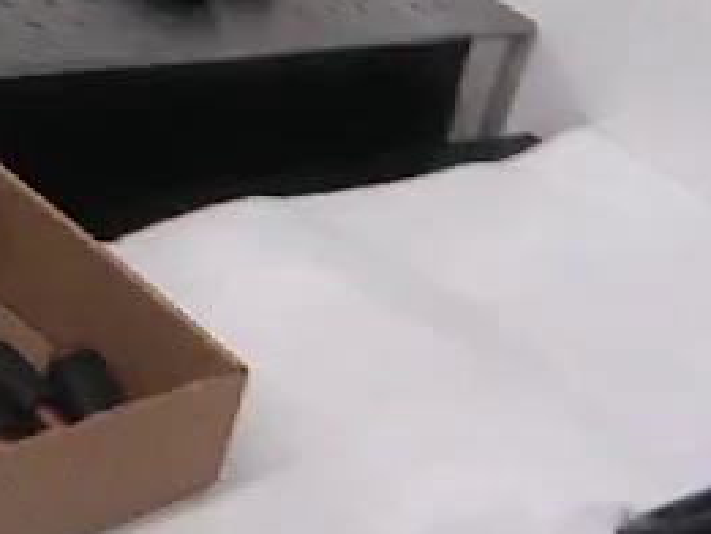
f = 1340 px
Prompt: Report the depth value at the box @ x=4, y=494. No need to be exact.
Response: Roughly 39 cm.

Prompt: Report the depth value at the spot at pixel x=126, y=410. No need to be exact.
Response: Roughly 41 cm.

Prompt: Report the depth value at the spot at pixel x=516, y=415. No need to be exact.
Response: Roughly 55 cm.

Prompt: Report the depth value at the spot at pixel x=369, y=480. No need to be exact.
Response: Roughly 49 cm.

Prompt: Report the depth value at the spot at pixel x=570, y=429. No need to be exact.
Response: Roughly 55 cm.

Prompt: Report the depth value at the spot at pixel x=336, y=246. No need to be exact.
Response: Roughly 64 cm.

